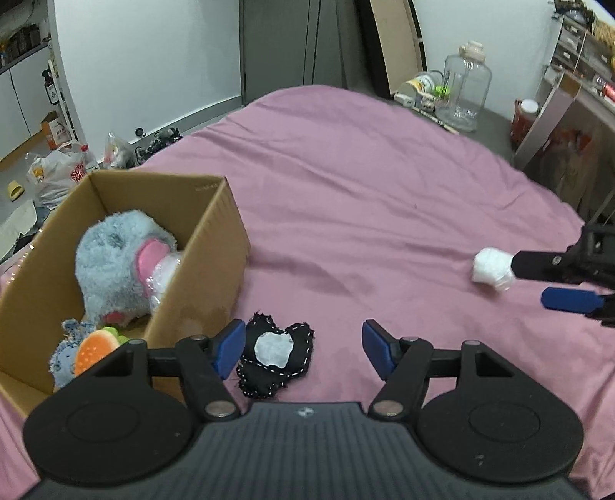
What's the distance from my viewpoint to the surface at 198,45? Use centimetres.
105.0 cm

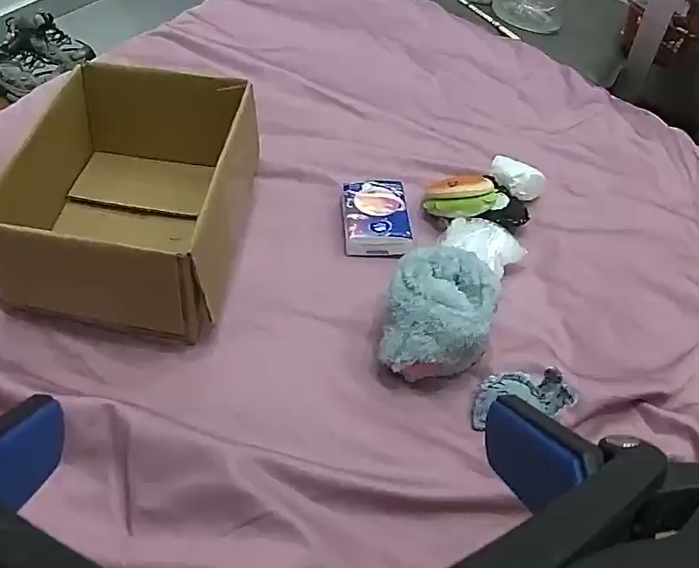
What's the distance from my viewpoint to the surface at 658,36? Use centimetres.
82.7 cm

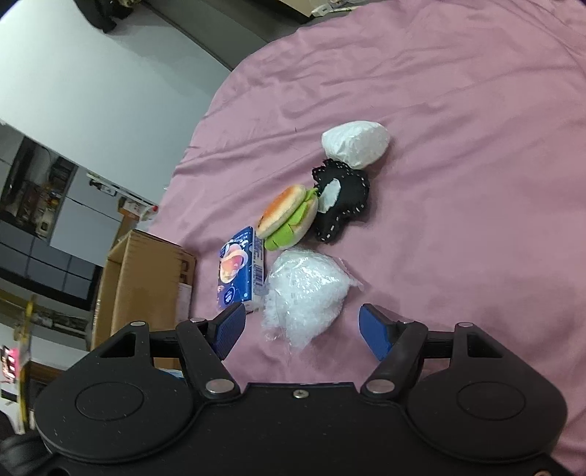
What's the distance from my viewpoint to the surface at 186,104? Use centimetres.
130.4 cm

